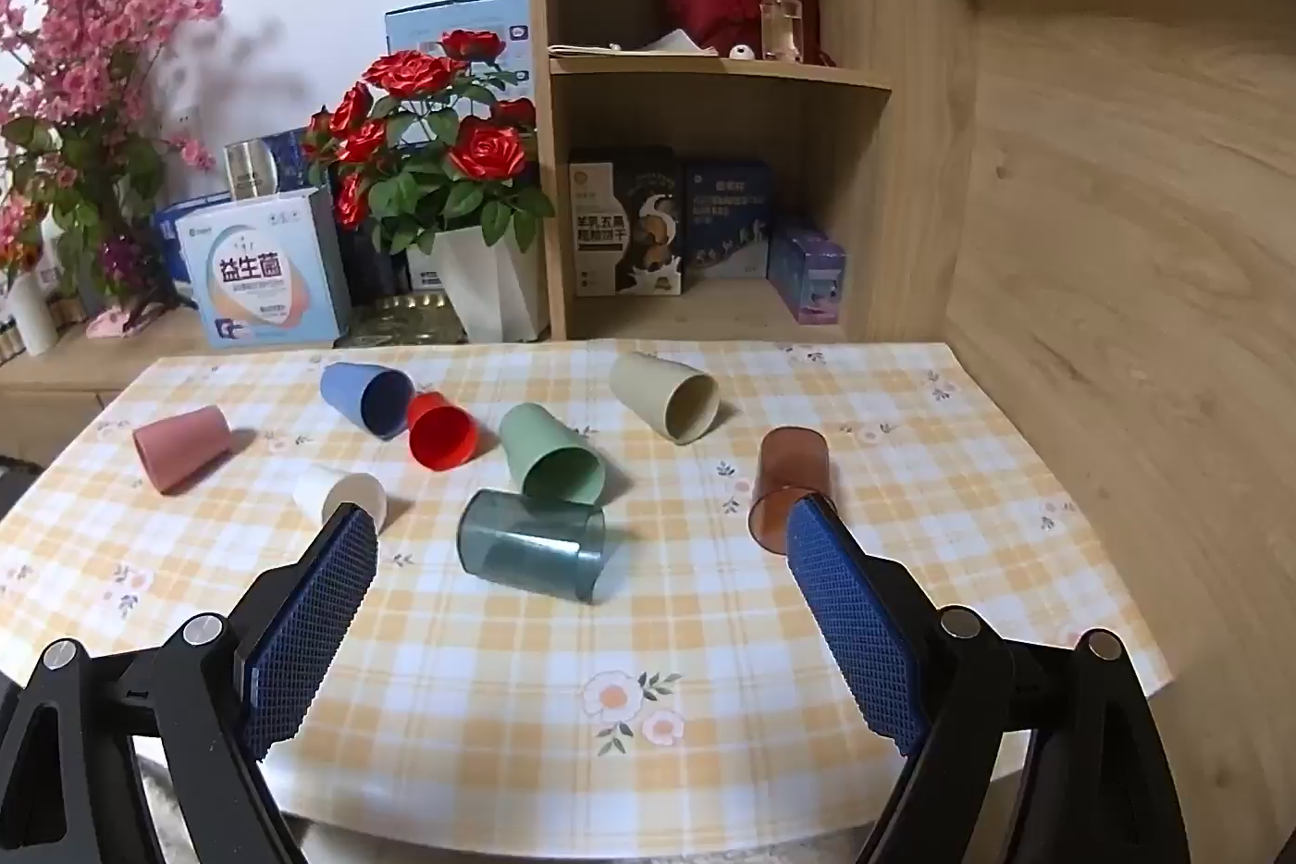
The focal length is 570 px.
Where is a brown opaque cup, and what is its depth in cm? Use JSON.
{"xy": [794, 466], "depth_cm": 40.7}
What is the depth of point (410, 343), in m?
0.828
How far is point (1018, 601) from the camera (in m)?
0.323
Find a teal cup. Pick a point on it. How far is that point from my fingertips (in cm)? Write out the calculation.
Where the fingertips would meet: at (581, 518), depth ≈ 12.9 cm
Teal cup: at (531, 438), depth ≈ 46.4 cm
Forward = object depth - fingertip depth = 46.4 - 12.9 = 33.5 cm
Right of the fingertips ≈ -3.8 cm
Down from the fingertips ≈ 2.6 cm
Straight-line distance = √(forward² + right² + down²) = √(33.5² + (-3.8)² + 2.6²) = 33.8 cm
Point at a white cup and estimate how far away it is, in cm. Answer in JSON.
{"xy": [320, 491], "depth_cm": 41.6}
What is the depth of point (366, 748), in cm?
27.8
